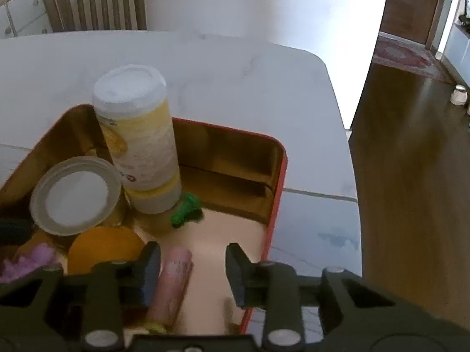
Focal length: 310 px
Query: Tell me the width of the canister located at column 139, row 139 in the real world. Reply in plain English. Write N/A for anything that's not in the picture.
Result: It measures about 0.042 m.
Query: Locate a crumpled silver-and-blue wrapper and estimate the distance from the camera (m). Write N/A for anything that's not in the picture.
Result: N/A
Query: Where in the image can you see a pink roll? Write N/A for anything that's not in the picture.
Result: column 172, row 287
